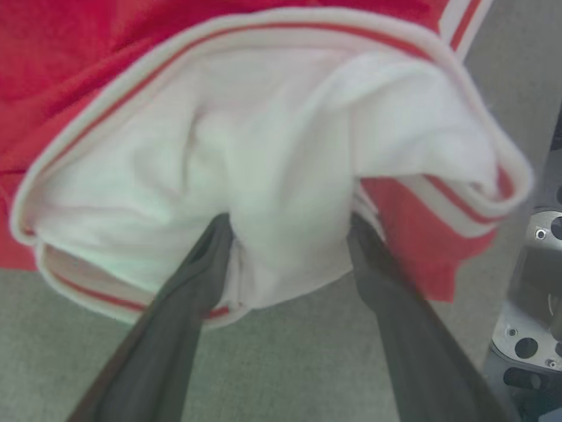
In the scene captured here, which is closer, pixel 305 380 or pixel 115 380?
pixel 115 380

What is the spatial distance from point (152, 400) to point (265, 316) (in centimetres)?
5.6

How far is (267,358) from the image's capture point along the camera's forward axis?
0.365 feet

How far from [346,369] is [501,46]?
162 mm

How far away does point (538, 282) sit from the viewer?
9.98 inches

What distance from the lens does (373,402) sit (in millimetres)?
114

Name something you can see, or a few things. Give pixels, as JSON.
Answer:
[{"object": "bunched white sleeve", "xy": [279, 134]}]

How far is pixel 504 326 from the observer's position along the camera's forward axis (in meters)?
0.274

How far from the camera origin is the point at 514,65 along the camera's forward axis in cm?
12.3

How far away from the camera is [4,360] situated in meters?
0.107

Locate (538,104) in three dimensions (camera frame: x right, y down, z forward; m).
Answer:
(0.126, -0.052, 0.125)

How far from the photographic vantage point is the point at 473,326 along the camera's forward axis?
4.84 inches

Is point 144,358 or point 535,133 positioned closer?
point 144,358

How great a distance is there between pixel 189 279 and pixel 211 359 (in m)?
0.052

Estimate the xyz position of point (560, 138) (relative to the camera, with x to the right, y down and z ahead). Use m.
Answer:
(0.288, -0.074, 0.262)

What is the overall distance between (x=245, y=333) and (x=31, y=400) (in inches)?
3.30

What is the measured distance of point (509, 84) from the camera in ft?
0.408

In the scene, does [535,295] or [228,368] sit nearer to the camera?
[228,368]
